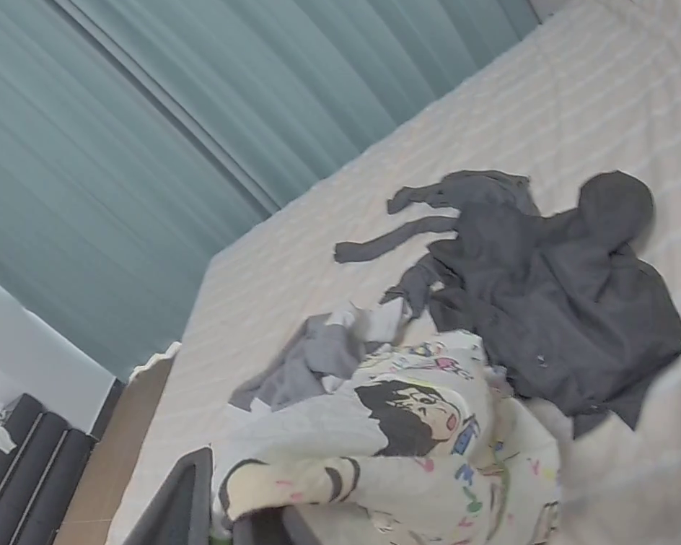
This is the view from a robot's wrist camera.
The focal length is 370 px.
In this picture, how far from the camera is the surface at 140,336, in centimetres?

roughly 195.5 cm

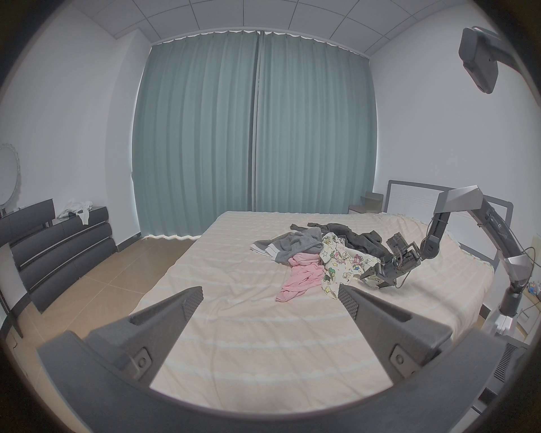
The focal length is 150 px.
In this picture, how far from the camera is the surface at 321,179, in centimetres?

roughly 173.2 cm

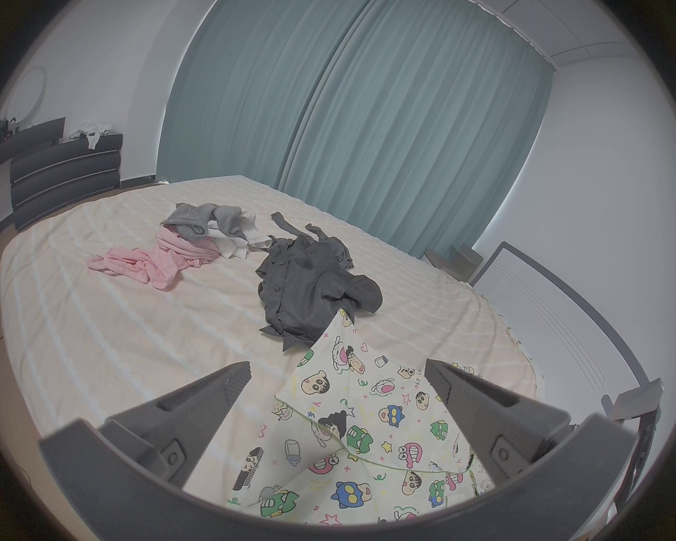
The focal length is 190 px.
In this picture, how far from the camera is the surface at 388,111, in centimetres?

roughly 105.8 cm

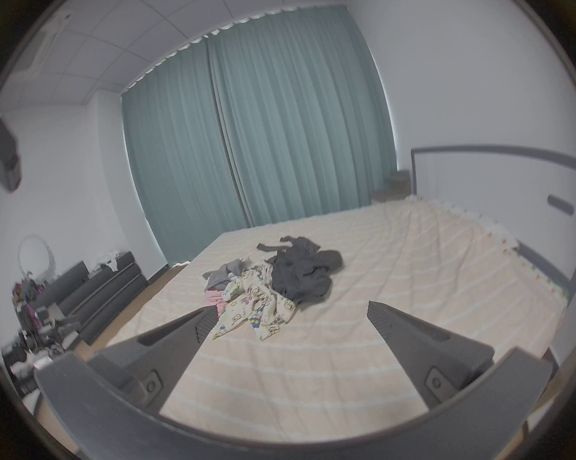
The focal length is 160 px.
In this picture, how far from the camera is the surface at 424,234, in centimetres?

roughly 62.9 cm

